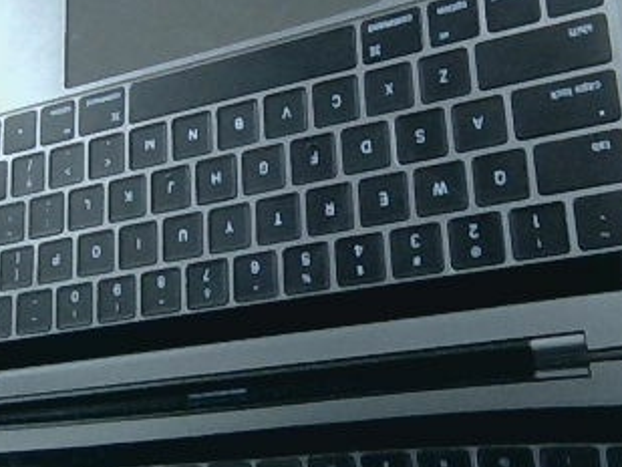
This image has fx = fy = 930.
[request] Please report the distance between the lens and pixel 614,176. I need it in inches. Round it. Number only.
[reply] 11
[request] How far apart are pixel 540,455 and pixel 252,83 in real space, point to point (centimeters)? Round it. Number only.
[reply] 16
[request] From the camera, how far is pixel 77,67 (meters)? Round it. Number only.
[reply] 0.37
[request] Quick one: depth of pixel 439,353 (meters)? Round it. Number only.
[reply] 0.28
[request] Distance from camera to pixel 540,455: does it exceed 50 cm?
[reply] nope
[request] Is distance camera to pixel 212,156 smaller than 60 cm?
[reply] yep
